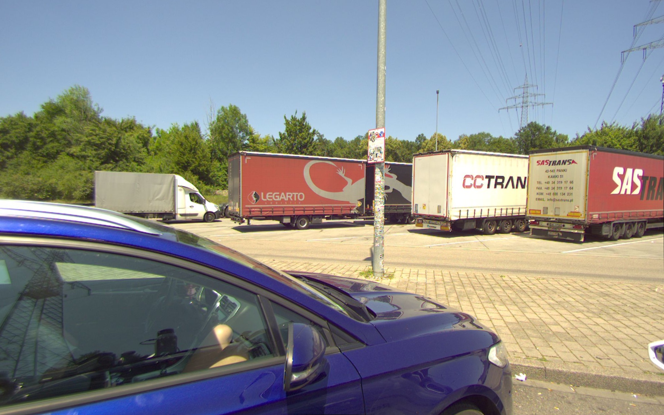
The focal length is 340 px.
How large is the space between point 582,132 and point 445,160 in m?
33.0

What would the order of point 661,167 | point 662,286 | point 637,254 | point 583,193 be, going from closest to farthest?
point 662,286, point 637,254, point 583,193, point 661,167

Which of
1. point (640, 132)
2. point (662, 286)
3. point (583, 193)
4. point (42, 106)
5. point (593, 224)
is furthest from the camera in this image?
point (42, 106)

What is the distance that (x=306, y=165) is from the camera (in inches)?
751

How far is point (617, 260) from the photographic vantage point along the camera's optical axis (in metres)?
9.88

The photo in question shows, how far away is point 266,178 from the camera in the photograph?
1793cm

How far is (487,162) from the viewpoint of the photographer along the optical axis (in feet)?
56.0

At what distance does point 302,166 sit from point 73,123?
3792 centimetres

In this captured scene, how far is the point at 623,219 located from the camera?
16.3 m

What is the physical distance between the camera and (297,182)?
1887 centimetres

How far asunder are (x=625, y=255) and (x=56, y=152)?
2276 inches

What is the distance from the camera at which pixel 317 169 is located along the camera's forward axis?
63.9ft

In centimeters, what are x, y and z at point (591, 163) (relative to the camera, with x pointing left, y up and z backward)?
(-1088, 189, -1442)

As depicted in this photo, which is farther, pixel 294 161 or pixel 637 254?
pixel 294 161

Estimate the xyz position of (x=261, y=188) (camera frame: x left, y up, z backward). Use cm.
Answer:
(382, 109, -1785)

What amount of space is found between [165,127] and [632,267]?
4717cm

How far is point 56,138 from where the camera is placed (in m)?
43.5

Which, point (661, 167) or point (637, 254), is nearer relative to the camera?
point (637, 254)

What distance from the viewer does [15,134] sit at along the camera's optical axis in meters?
37.6

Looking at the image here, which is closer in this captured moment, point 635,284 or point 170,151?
point 635,284

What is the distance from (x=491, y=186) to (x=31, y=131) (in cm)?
4702

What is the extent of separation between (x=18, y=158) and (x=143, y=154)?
12.7 metres

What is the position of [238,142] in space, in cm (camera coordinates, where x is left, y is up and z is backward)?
(1165, 782, -4122)
